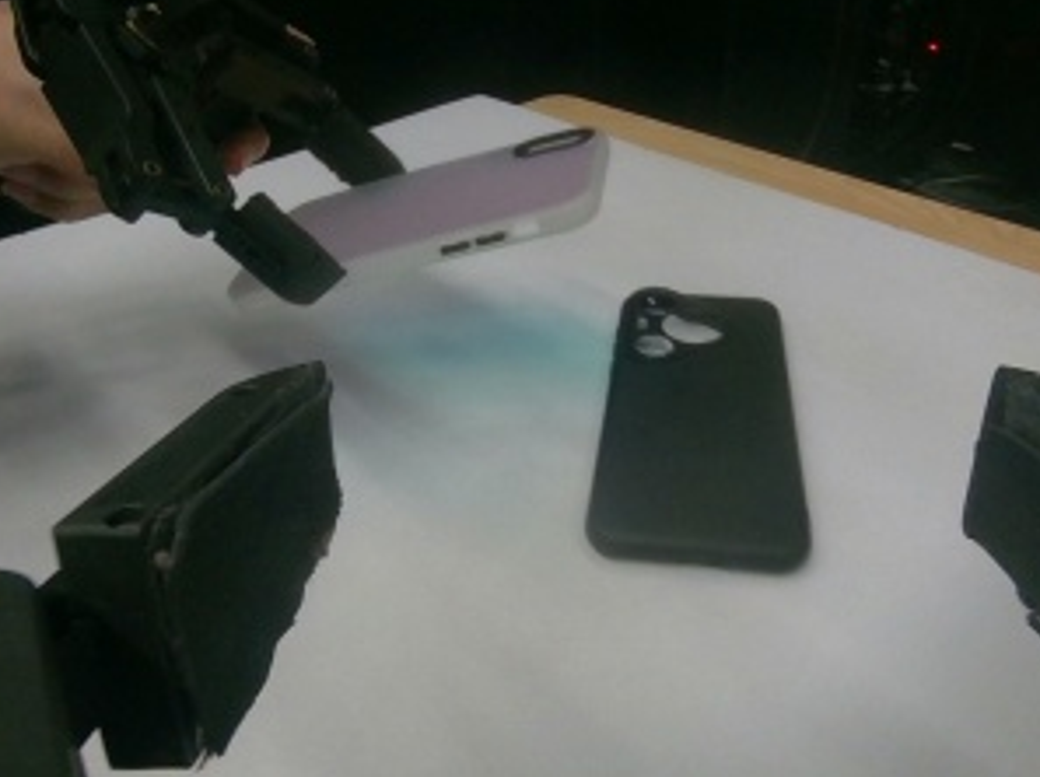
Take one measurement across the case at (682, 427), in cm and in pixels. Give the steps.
Real size ≈ 7.6 cm
Edge pixels: (602, 420), (797, 438)
Size in the image = √((797 - 602)² + (438 - 420)²) = 196 px
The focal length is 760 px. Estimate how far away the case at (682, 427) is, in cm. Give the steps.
Depth = focal length × real size / size in the image = 760 × 7.6 / 196 = 29.5 cm
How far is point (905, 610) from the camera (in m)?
0.242
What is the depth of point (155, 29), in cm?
24.4
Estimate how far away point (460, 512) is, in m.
0.283
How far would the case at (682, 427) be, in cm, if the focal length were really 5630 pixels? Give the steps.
Depth = focal length × real size / size in the image = 5630 × 7.6 / 196 = 218.3 cm
